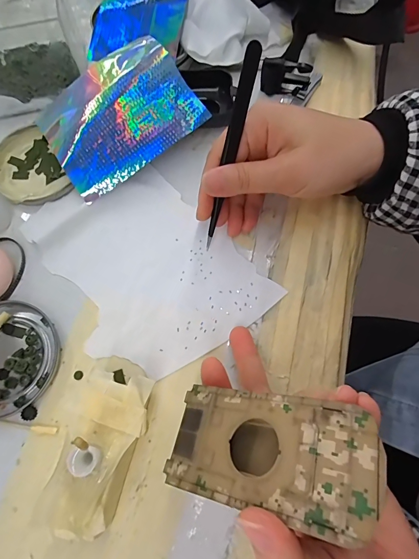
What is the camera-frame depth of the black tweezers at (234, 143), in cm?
22.8
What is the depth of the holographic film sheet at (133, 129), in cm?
28.1
